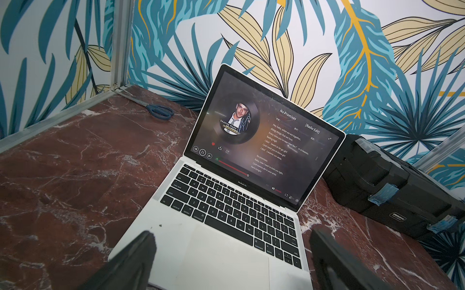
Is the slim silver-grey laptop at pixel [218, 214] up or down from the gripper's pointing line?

Down

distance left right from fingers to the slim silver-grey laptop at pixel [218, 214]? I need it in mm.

Left 24 mm

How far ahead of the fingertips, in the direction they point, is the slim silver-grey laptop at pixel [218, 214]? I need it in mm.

Approx. 150 mm

